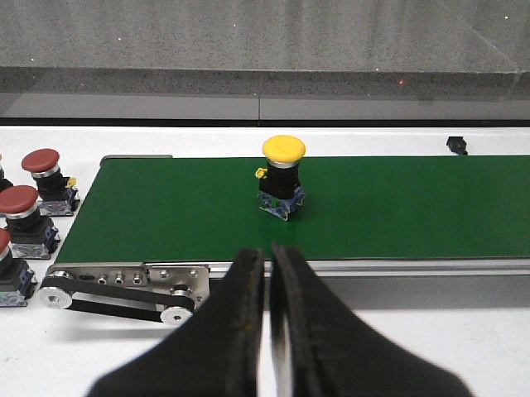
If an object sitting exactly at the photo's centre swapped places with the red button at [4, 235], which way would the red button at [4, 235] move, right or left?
Right.
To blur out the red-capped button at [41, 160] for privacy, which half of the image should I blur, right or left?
Left.
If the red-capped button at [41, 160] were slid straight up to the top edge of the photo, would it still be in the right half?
No.
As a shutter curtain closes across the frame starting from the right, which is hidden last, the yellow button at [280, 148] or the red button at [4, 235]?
The red button.
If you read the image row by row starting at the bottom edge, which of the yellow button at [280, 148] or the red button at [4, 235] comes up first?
The red button.
